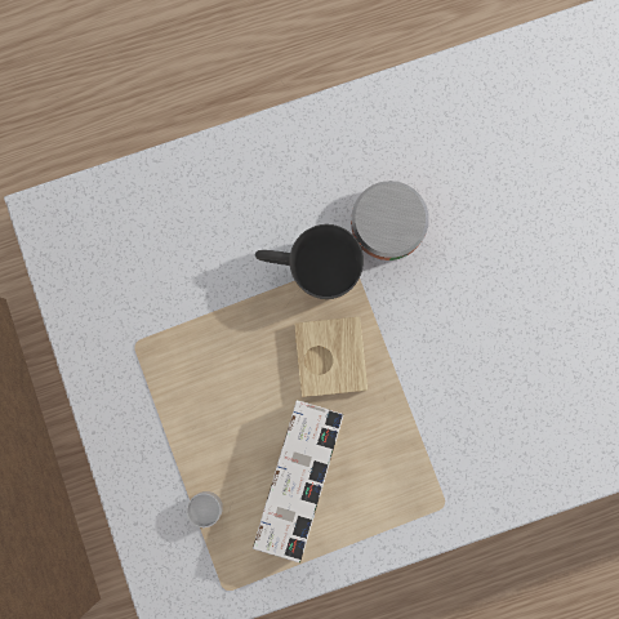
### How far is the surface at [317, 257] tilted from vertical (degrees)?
90

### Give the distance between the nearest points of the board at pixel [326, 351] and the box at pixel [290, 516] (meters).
0.005

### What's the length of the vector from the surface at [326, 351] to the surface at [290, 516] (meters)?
0.183

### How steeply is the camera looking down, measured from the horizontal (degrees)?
86

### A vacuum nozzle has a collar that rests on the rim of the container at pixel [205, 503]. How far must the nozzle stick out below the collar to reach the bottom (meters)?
0.018

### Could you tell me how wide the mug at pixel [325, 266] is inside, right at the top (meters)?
0.076

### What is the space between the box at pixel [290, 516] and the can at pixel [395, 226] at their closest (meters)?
0.177

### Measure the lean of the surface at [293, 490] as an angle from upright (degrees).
90

